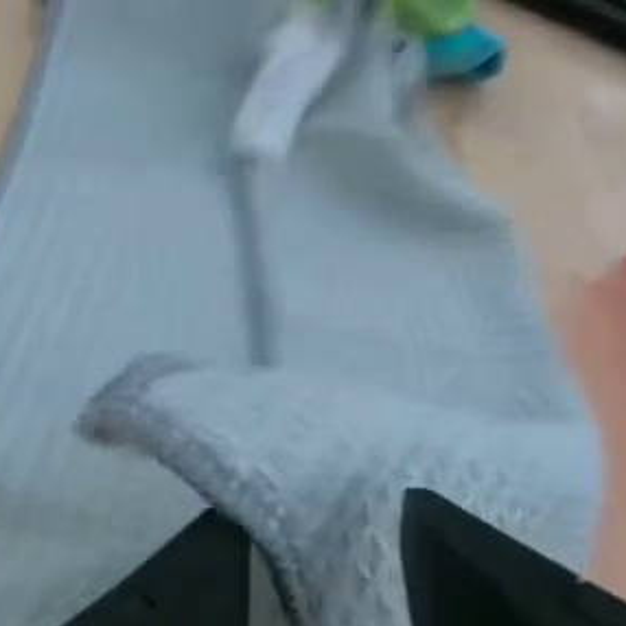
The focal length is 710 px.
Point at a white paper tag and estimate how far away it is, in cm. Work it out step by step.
Position in the image: (307, 44)
Edges: (259, 70), (312, 100)
Size in pixels = sqrt((312 - 259)^2 + (100 - 70)^2) = 61 px
Physical size ≈ 2.7 cm
Depth = focal length * physical size / size in pixels = 710 * 2.7 / 61 = 31.4 cm
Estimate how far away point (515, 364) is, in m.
0.273
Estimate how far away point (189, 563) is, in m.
0.078
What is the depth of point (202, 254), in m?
0.253
